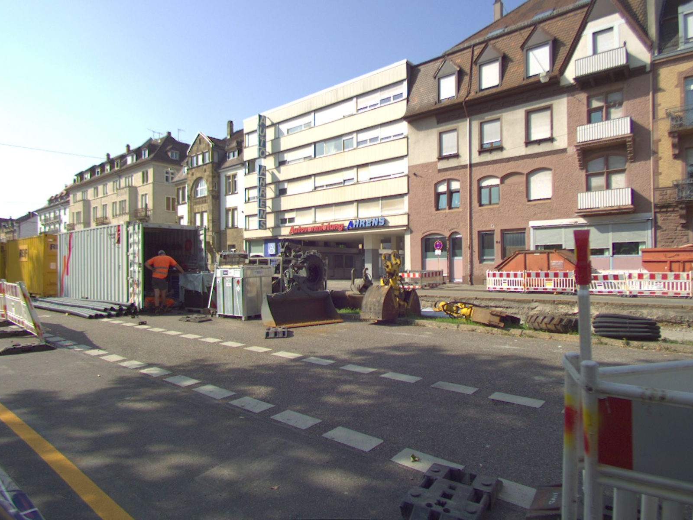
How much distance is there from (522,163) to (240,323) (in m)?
22.4

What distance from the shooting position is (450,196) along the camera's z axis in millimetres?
29930

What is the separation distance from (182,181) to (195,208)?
531 cm

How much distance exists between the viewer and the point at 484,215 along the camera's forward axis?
92.2 ft

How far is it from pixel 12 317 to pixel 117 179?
205 feet

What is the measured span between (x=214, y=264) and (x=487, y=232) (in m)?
20.6

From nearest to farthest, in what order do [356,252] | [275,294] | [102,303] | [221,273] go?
[221,273]
[275,294]
[102,303]
[356,252]

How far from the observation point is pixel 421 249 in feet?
102

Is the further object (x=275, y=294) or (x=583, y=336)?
(x=275, y=294)

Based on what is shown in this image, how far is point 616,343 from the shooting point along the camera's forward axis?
678cm

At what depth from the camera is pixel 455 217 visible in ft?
96.3

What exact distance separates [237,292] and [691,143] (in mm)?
23227

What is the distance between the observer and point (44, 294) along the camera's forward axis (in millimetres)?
17611

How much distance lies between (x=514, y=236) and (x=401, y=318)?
2023cm

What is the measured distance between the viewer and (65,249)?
15704mm

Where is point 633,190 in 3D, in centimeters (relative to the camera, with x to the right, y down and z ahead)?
(1503, -354, 2303)

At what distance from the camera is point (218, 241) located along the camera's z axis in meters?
11.3

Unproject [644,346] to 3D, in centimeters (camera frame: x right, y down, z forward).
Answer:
(444, 126, 654)

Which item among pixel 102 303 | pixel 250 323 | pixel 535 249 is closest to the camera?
pixel 250 323

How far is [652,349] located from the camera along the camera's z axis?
6.45m

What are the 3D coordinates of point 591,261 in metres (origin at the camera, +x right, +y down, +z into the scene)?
(13.58, 0.08, 24.25)

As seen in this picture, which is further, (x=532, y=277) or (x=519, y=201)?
(x=519, y=201)

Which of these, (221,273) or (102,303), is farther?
(102,303)
